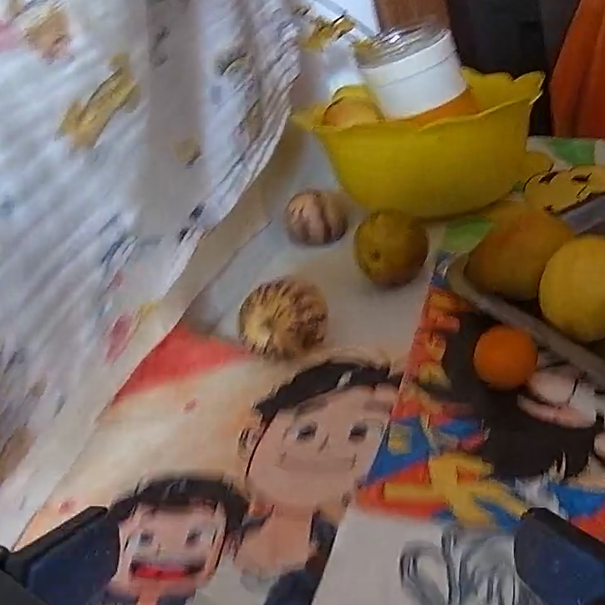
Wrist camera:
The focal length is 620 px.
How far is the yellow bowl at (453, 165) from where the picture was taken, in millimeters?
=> 451 millimeters, roughly.
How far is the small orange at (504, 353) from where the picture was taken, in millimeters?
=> 304 millimeters, roughly.
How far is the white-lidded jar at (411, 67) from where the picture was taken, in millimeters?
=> 438 millimeters, roughly.
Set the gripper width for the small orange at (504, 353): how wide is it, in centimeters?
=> Around 3.3 centimeters across.
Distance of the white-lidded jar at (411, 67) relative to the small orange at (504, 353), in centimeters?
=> 26.1 centimeters or so.
